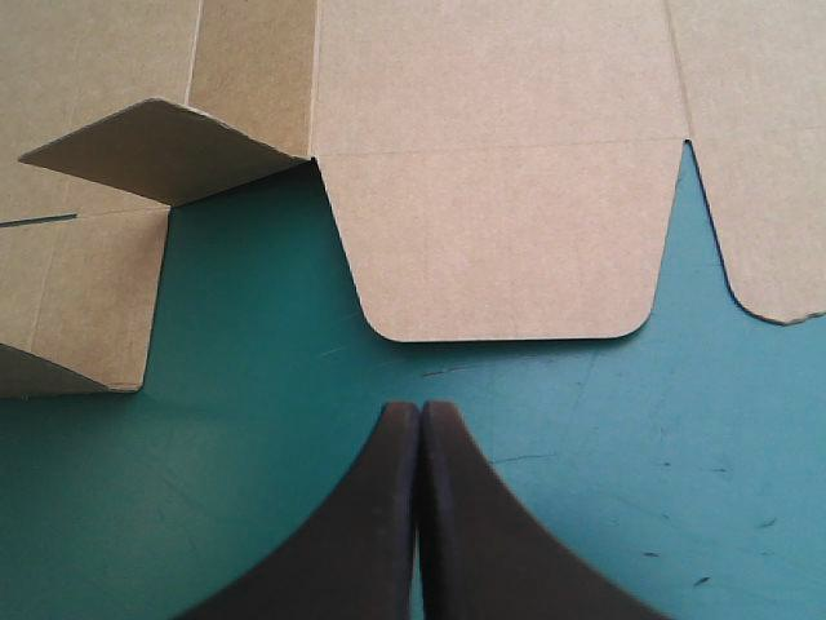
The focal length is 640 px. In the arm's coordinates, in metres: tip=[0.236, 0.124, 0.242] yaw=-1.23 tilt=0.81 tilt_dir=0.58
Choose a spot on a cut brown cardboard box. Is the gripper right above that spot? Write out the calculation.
Cut brown cardboard box: at (494, 142)
Going straight down, the gripper lands at: (506, 512)
Gap right in the picture ≈ 0.003 m
Gap up in the picture ≈ 0.177 m
Picture right, in the arm's axes = (cos(yaw), sin(yaw)) = (cos(-1.23), sin(-1.23)) = (0.334, -0.942)
Picture up, in the arm's axes = (-sin(yaw), cos(yaw)) = (0.942, 0.334)
Move = gap right × picture right + gap up × picture up = 0.003 × (0.334, -0.942) + 0.177 × (0.942, 0.334) = (0.168, 0.056) m
Goal = tip + move = (0.236, 0.124) + (0.168, 0.056) = (0.404, 0.180) m
Length of the move = √(0.168² + 0.056²) = 0.177 m
Lined up (within 0.02 m)? 0.177 ≥ 0.02, so no
